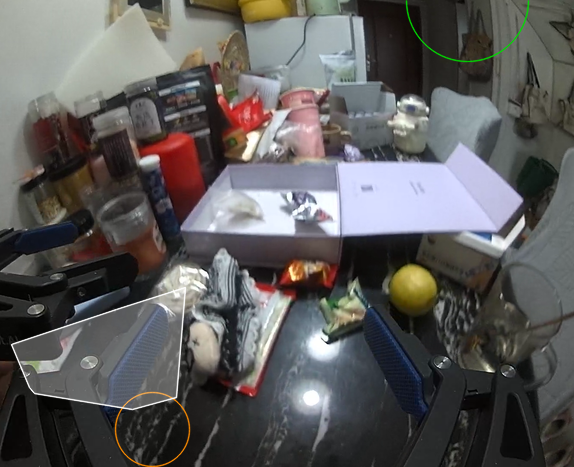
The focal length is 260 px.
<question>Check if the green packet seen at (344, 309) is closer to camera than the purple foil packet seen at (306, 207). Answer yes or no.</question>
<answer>yes</answer>
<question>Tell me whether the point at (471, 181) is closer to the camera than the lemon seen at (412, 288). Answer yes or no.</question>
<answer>no</answer>
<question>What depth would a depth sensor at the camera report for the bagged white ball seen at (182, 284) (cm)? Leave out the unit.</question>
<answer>32.3</answer>
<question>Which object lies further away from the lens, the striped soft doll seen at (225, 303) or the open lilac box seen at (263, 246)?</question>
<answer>open lilac box</answer>
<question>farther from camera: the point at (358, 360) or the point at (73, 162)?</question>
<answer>point at (73, 162)</answer>
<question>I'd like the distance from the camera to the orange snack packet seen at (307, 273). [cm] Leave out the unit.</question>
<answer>31.0</answer>
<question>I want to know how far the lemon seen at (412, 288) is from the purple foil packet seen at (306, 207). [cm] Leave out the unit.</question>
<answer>19.7</answer>
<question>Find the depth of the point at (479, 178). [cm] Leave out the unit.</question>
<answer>33.4</answer>
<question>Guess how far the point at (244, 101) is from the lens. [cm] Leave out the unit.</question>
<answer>65.1</answer>
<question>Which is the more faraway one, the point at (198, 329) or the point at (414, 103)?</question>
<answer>point at (414, 103)</answer>
